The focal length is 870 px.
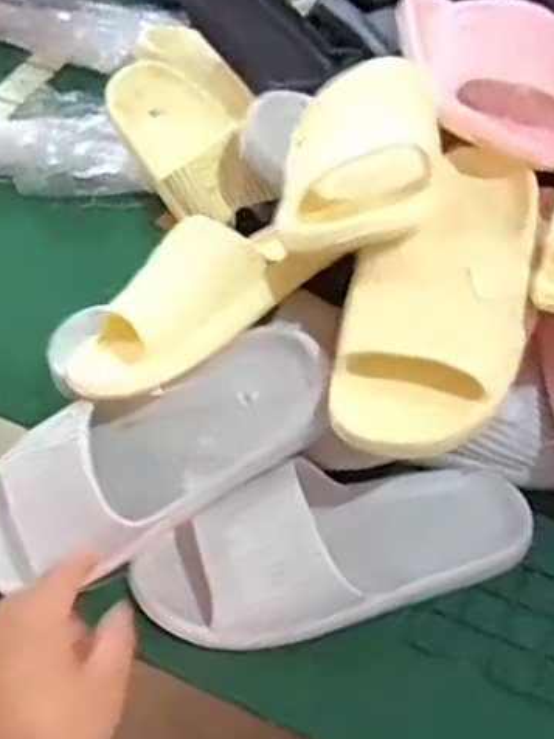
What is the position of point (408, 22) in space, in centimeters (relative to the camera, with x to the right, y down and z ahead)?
(9.5, -24.0, 68.8)

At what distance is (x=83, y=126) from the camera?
2.692 feet

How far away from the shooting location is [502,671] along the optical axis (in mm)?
510

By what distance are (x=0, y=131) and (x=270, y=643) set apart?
1.731 feet

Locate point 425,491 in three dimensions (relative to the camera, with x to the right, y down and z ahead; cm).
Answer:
(10.0, 8.2, 57.8)

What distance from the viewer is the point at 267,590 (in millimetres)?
521

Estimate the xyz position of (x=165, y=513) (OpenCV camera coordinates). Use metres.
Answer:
(-0.069, 0.089, 0.531)

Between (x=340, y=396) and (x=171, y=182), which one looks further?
(x=171, y=182)

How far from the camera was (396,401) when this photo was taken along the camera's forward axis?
0.498m

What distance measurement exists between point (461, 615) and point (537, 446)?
126 millimetres

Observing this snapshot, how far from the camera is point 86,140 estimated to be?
813 mm

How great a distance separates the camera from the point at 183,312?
53.2 centimetres

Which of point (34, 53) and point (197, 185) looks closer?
point (197, 185)

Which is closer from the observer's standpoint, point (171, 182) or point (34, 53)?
point (171, 182)

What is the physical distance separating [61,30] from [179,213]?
289 millimetres

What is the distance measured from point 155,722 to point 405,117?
39.4 centimetres

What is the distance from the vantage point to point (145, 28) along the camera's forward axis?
88.3 centimetres

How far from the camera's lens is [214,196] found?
28.91 inches

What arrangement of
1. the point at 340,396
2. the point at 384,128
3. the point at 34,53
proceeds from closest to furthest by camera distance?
the point at 340,396 → the point at 384,128 → the point at 34,53

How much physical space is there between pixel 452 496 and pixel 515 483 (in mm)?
44

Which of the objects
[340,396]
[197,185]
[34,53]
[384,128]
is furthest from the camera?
[34,53]

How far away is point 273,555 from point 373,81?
28.9 centimetres

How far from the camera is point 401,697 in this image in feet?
1.640
